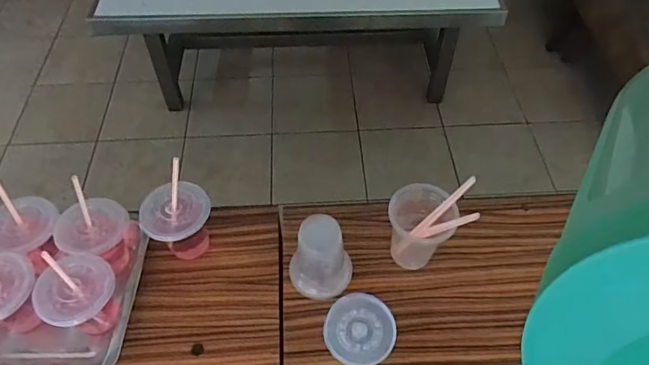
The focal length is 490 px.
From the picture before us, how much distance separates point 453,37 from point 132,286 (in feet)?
4.145

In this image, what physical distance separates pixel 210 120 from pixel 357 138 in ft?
1.705

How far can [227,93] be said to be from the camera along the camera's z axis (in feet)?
5.908

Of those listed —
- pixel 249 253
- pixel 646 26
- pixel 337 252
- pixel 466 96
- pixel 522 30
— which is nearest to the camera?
pixel 337 252

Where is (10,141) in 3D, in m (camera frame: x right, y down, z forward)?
(-1.064, -0.137, 1.650)

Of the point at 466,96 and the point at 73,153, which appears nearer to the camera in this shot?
the point at 73,153

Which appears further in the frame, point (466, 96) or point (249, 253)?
point (466, 96)

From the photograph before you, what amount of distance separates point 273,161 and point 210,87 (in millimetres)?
443

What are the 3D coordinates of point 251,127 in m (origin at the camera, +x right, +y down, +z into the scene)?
(-0.253, -0.191, 1.689)

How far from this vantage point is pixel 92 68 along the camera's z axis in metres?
1.854

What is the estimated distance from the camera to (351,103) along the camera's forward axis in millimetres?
1750

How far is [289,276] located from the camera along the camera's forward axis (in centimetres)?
70.7

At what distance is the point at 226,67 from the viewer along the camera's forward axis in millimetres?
1857

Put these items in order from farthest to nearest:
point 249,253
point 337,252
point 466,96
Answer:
point 466,96 > point 249,253 > point 337,252

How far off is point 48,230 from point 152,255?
137mm

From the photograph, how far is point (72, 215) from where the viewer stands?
2.178 feet

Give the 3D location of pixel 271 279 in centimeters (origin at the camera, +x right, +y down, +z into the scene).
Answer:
(-7.7, 14.1, 70.8)

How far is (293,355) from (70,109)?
148.4 cm

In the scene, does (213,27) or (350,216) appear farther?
(213,27)

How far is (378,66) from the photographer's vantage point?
5.902ft

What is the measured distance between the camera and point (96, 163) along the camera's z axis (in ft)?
5.155

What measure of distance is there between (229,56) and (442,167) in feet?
3.019

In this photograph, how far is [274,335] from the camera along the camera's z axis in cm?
66.0
